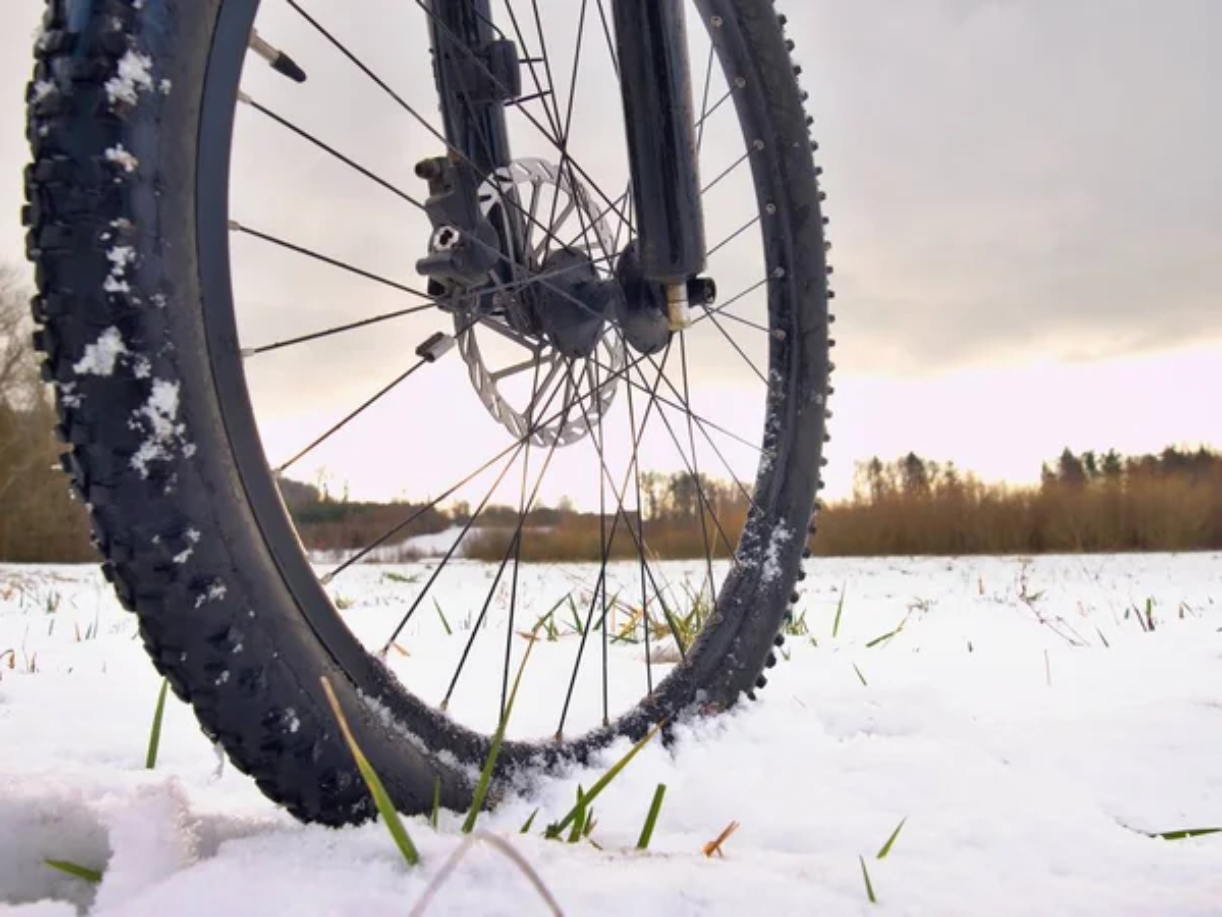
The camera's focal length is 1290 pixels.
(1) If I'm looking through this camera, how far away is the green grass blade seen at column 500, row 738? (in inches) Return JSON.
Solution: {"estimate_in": 32.9}
